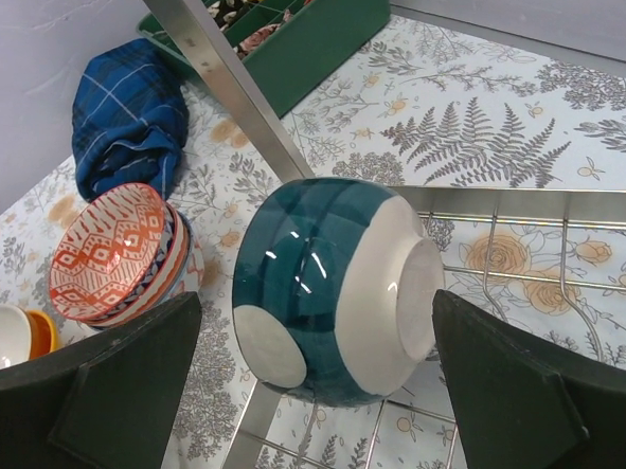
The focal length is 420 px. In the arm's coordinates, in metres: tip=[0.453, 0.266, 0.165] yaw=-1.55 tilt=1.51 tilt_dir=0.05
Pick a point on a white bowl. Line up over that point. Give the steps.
White bowl: pixel (4, 324)
Spot straight below the gripper: (325, 312)
Error right in the picture ≈ -0.345 m
Error up in the picture ≈ 0.091 m (measured in the arm's xy plane; from this camera angle, the point appears below the landing spot)
Picture right, in the arm's axes = (cos(yaw), sin(yaw)) = (cos(-1.55), sin(-1.55)) = (0.021, -1.000)
Picture up, in the arm's axes = (-sin(yaw), cos(yaw)) = (1.000, 0.021)
Move = error right · picture right + error up · picture up = -0.345 · (0.021, -1.000) + 0.091 · (1.000, 0.021) = (0.084, 0.347) m
Goal = tip + move = (0.453, 0.266) + (0.084, 0.347) = (0.537, 0.613) m
Distance to move = √(0.084² + 0.347²) = 0.357 m
Lined up before moving (within 0.02 m)? 0.357 ≥ 0.02, so no
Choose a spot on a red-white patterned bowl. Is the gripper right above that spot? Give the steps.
Red-white patterned bowl: pixel (105, 252)
Spot straight below the gripper: (325, 312)
Error right in the picture ≈ -0.240 m
Error up in the picture ≈ 0.141 m
Picture right, in the arm's axes = (cos(yaw), sin(yaw)) = (cos(-1.55), sin(-1.55)) = (0.021, -1.000)
Picture up, in the arm's axes = (-sin(yaw), cos(yaw)) = (1.000, 0.021)
Move = error right · picture right + error up · picture up = -0.240 · (0.021, -1.000) + 0.141 · (1.000, 0.021) = (0.136, 0.243) m
Goal = tip + move = (0.453, 0.266) + (0.136, 0.243) = (0.589, 0.509) m
Distance to move = √(0.136² + 0.243²) = 0.278 m
Lined up (within 0.02 m)? 0.278 ≥ 0.02, so no
